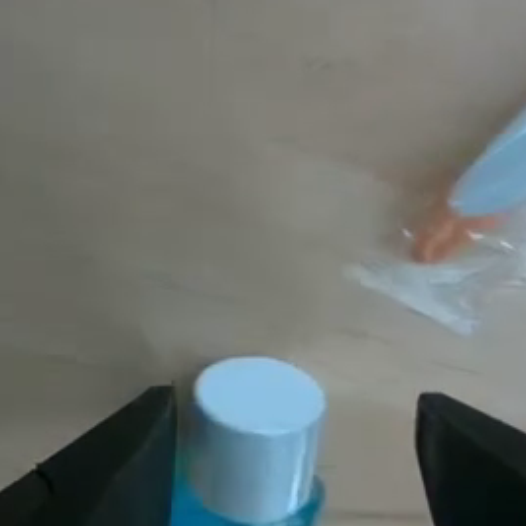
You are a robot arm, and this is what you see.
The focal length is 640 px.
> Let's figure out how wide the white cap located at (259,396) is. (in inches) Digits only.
0.8
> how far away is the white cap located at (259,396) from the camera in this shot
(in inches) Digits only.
4.3
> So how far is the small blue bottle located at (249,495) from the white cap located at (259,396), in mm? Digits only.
17
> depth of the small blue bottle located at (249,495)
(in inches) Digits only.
4.3
